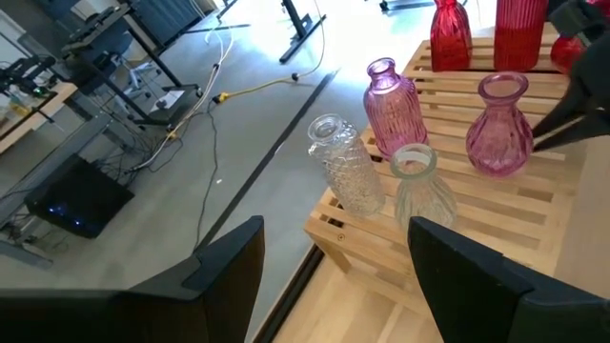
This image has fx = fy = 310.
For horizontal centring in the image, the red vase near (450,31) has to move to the left.
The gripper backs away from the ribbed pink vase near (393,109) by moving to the left.
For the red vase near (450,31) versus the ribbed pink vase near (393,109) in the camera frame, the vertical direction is up.
